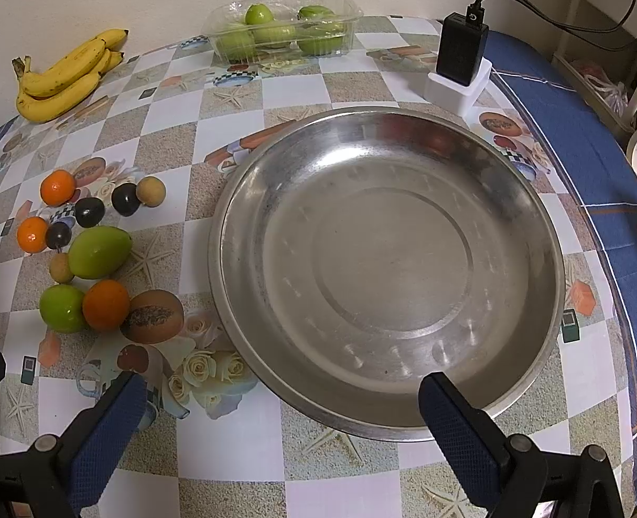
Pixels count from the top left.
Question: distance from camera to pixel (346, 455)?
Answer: Approximately 15.8 cm

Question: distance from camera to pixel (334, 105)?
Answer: Approximately 29.1 cm

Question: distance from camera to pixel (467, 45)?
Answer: Approximately 22.5 cm

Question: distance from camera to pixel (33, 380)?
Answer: Approximately 17.0 cm

